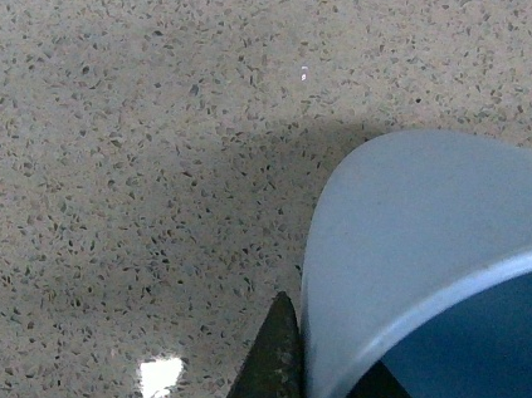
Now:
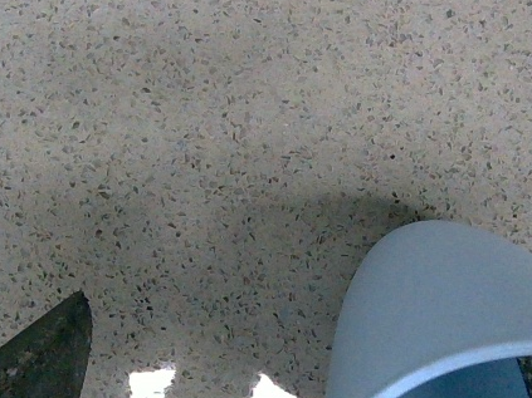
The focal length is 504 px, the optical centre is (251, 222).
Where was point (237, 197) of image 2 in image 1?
[255, 144]
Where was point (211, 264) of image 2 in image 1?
[230, 214]
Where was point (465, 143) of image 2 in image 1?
[495, 86]
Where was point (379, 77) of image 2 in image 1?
[402, 17]
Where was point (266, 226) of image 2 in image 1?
[286, 174]
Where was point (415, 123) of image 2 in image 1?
[442, 65]
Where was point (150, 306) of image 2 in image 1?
[166, 259]
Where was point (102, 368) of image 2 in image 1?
[117, 324]
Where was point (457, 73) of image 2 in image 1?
[485, 12]
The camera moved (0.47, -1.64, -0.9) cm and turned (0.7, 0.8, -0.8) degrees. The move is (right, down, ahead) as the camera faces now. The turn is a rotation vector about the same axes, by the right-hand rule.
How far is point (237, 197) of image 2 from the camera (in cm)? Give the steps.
In image 1: (255, 144)
Lens distortion: small
With the camera's turn undone = (255, 144) rotated by (-0.7, -0.8, 0.8) degrees = (249, 150)
Shift in y = 150 − 197 = -47 px
Pixels from centre = 150 − 222 = -72 px
Depth = (focal length × move down − pixels from centre × move ahead) / shift = (504 × (-1.64) − (-72) × (-0.9)) / (-47) = (-826.56 − 64.8) / (-47) = -891.36 / (-47) = 19.0 cm
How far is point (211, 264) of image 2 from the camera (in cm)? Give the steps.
In image 1: (230, 214)
Lens distortion: small
With the camera's turn undone = (230, 214) rotated by (-0.7, -0.8, 0.8) degrees = (223, 220)
Shift in y = 220 − 264 = -44 px
Pixels from centre = 220 − 222 = -2 px
Depth = (focal length × move down − pixels from centre × move ahead) / shift = (504 × (-1.64) − (-2) × (-0.9)) / (-44) = (-826.56 − 1.8) / (-44) = -828.36 / (-44) = 18.8 cm
